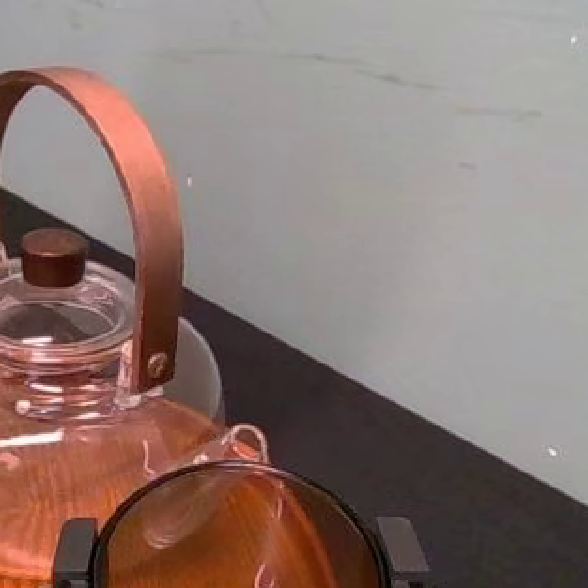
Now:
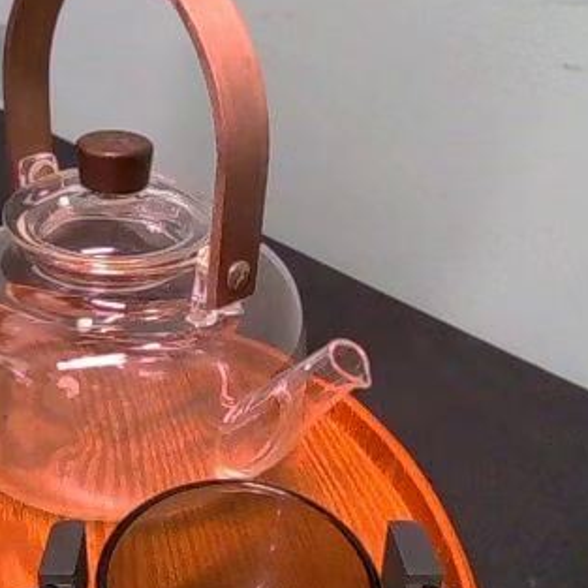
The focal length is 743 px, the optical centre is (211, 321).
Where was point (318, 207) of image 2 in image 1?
[253, 275]
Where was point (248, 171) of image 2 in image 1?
[165, 280]
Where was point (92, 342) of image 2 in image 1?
[31, 421]
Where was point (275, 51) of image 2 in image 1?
[214, 132]
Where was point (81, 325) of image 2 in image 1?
[21, 407]
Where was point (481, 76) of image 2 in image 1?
[392, 167]
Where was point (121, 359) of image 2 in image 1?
[56, 437]
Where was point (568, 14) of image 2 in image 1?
[463, 120]
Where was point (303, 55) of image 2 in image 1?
[239, 137]
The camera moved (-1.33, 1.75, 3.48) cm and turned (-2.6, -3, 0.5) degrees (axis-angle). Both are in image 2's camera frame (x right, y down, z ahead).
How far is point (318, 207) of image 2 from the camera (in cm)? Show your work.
Match in image 1: (253, 275)
Lens distortion: small
Corrected for the turn = (253, 275) rotated by (2.6, 3, -0.5) degrees = (292, 240)
Parallax in y = 240 - 207 = 33 px
Pixels from centre = 240 - 321 = -81 px
Depth = (focal length * move down - pixels from centre * move ahead) / parallax = (743 * 1.75 - (-81) * 3.48) / 33 = (1300.25 - (-281.88)) / 33 = 1582.13 / 33 = 47.9 cm
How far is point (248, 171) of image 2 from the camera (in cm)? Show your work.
Match in image 1: (165, 280)
Lens distortion: small
Corrected for the turn = (165, 280) rotated by (2.6, 3, -0.5) degrees = (203, 246)
Parallax in y = 246 - 171 = 75 px
Pixels from centre = 246 - 321 = -75 px
Depth = (focal length * move down - pixels from centre * move ahead) / parallax = (743 * 1.75 - (-75) * 3.48) / 75 = (1300.25 - (-261)) / 75 = 1561.25 / 75 = 20.8 cm
